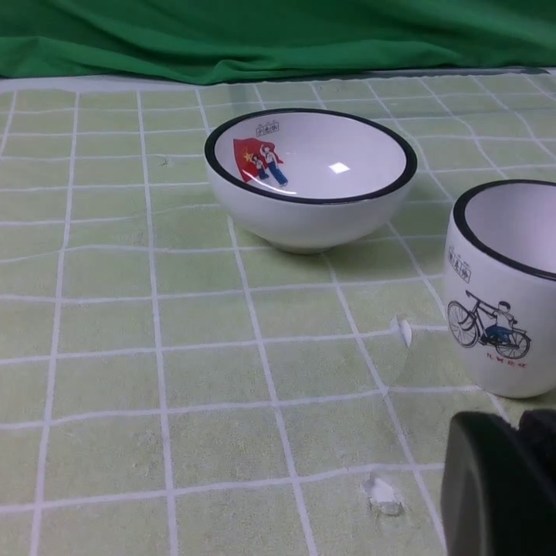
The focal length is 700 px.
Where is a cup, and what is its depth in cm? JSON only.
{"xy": [550, 252], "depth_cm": 30.0}
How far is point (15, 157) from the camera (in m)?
0.462
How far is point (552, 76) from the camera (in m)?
0.605
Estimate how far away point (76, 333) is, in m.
0.326
